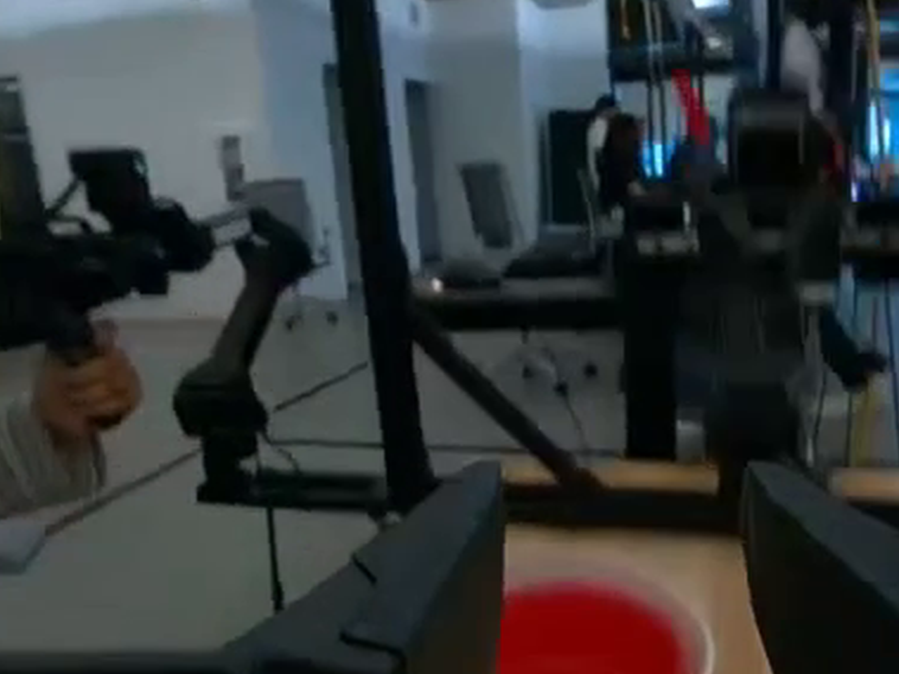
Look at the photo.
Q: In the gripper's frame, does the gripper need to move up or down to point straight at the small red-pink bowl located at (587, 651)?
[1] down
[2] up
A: [1] down
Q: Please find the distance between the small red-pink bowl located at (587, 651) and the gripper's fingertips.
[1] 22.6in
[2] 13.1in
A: [2] 13.1in
